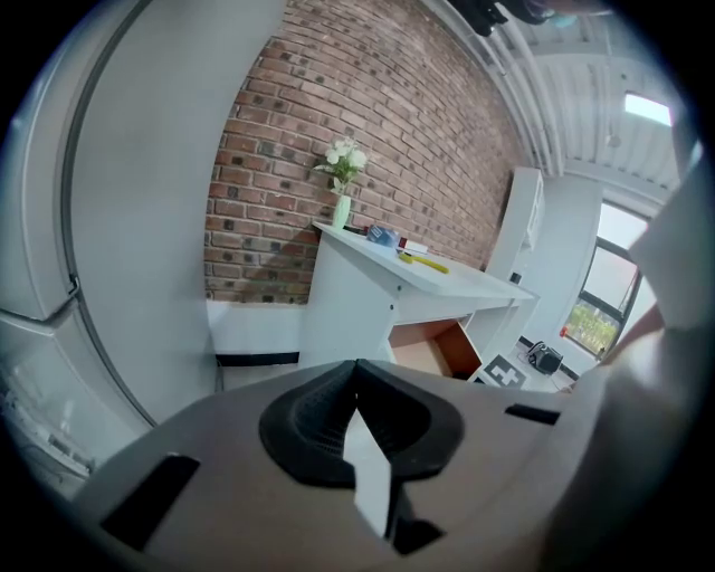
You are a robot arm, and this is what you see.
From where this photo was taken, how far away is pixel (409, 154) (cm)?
68.7
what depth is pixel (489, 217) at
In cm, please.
125.5
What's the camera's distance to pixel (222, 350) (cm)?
62.8
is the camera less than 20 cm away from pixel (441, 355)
nope
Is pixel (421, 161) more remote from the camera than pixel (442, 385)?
yep
